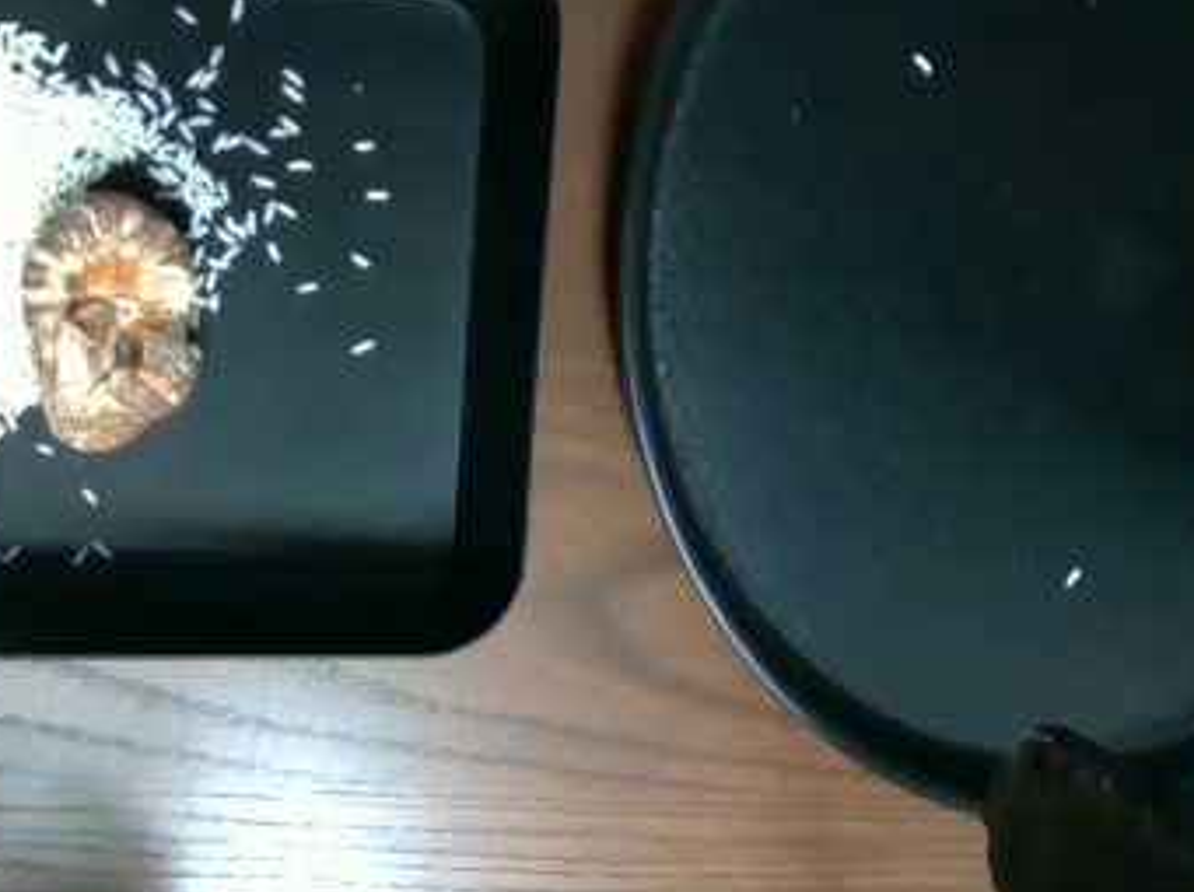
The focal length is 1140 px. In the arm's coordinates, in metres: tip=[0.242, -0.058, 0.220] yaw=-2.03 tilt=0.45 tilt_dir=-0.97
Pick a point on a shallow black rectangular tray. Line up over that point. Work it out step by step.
Shallow black rectangular tray: pixel (316, 512)
Going straight down, the gripper lands at: (269, 455)
Gap right in the image ≈ 0.012 m
Gap up in the image ≈ -0.016 m
Image right, in the arm's axes = (cos(yaw), sin(yaw)) = (cos(-2.03), sin(-2.03)) = (-0.443, -0.896)
Image up, in the arm's axes = (-sin(yaw), cos(yaw)) = (0.896, -0.443)
Move = gap right × image right + gap up × image up = 0.012 × (-0.443, -0.896) + (-0.016) × (0.896, -0.443) = (-0.020, -0.004) m
Target = tip + move = (0.242, -0.058) + (-0.020, -0.004) = (0.222, -0.062) m
Length of the move = √((-0.020)² + (-0.004)²) = 0.02040 m
Already lined up (within 0.02 m)? 0.02040 ≥ 0.02, so no
